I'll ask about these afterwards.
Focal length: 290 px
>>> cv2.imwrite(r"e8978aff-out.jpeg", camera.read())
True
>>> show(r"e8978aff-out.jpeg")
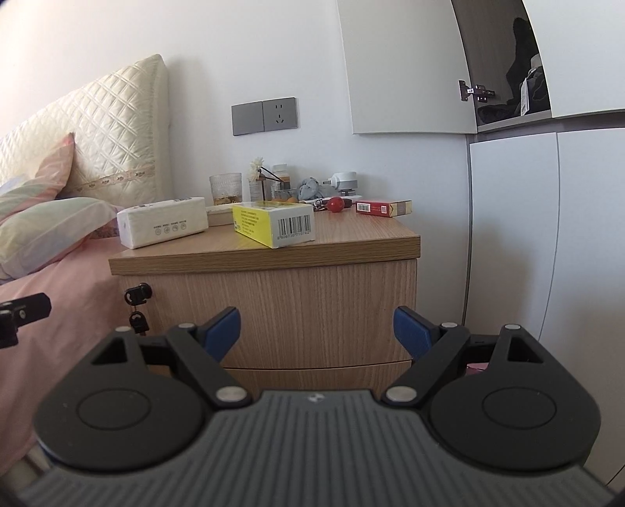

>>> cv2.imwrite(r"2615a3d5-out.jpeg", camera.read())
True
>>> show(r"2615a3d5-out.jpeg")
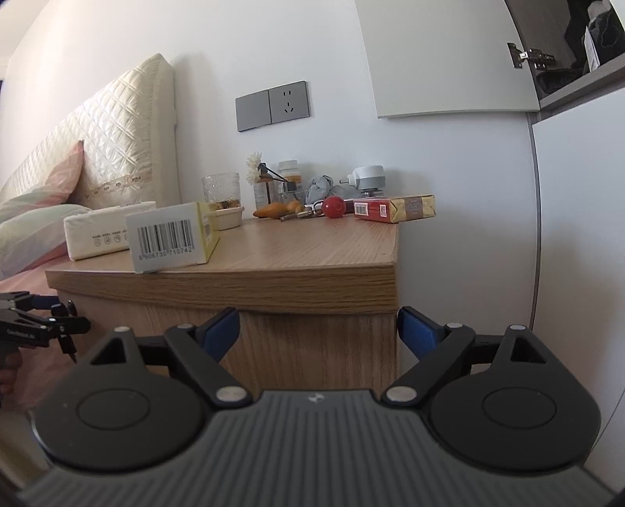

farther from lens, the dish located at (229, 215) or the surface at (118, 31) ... the surface at (118, 31)
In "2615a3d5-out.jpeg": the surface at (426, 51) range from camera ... 45.4 centimeters
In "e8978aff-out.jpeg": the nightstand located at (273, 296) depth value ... 32.6 centimeters
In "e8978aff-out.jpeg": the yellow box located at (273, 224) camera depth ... 28.9 centimeters
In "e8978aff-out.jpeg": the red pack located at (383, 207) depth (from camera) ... 43.2 centimeters
